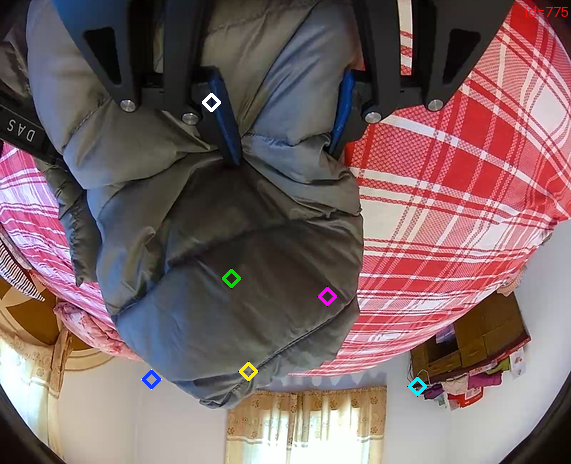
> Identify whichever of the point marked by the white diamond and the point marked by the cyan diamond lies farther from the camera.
The point marked by the cyan diamond.
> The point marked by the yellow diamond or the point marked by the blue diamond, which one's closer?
The point marked by the yellow diamond.
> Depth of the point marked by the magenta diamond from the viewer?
0.104 m.
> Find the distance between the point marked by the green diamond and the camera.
0.092 m.
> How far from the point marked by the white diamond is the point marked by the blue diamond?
2.336 m.
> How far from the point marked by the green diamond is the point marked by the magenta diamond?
0.048 m.
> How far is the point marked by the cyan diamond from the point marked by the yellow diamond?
2.223 m.
